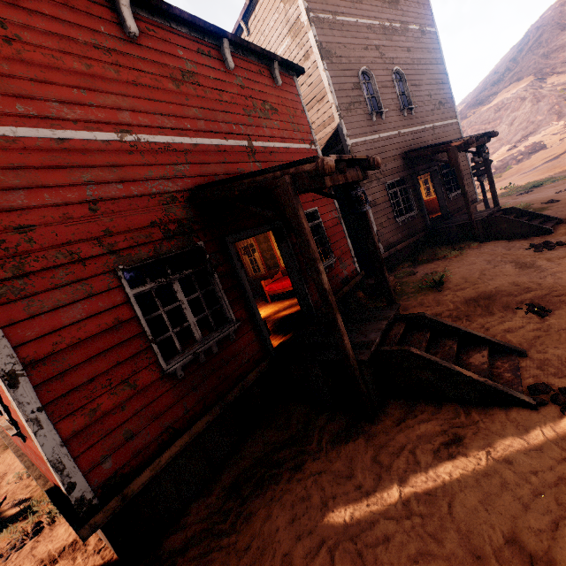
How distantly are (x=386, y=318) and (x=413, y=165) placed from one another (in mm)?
9051

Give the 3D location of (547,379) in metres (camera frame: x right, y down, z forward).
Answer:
(3.42, 1.25, 3.65)

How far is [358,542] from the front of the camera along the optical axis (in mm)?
2664

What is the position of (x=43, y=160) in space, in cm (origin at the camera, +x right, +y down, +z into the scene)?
(-268, -137, 317)

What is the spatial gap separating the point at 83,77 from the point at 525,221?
12039mm

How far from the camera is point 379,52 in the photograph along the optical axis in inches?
419

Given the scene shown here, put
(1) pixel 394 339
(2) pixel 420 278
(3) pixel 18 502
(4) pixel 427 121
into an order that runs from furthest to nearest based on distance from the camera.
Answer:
(4) pixel 427 121
(2) pixel 420 278
(3) pixel 18 502
(1) pixel 394 339

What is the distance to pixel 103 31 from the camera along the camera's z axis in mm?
3965

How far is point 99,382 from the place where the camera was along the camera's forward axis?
3.20m

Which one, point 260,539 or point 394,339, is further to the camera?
point 394,339

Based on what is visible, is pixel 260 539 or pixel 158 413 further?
pixel 158 413

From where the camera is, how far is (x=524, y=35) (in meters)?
49.6

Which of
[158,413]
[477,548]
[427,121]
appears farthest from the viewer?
[427,121]

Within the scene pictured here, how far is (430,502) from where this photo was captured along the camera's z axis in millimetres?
2799

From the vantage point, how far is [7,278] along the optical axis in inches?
109

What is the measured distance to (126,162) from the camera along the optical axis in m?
3.89

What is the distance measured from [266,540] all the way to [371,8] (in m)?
15.4

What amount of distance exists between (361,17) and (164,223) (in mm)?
11541

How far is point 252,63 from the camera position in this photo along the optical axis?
6574 mm

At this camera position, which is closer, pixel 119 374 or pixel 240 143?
pixel 119 374

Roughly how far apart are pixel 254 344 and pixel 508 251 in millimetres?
8096

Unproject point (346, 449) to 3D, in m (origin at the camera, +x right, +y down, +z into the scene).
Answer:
(0.85, 2.23, 3.79)

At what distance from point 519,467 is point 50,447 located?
15.1 ft
